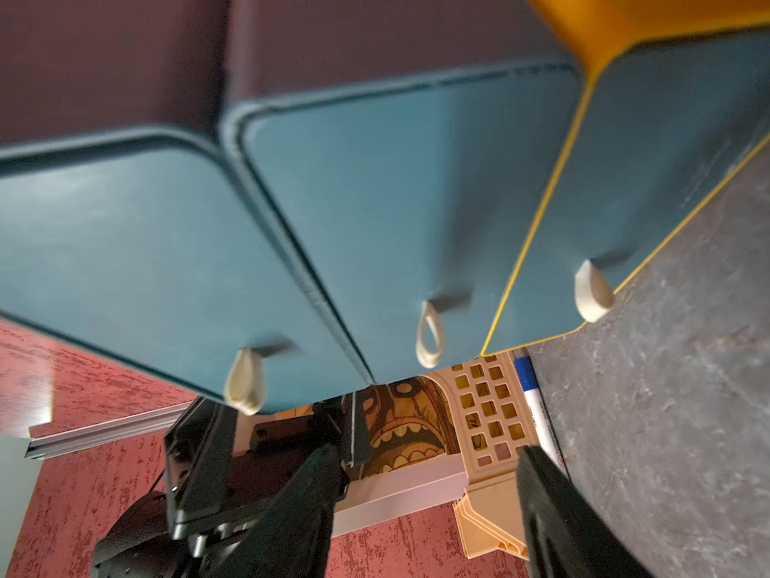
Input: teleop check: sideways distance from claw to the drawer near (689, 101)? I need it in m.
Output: right 0.066 metres
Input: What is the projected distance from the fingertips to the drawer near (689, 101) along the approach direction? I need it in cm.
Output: 2.9 centimetres
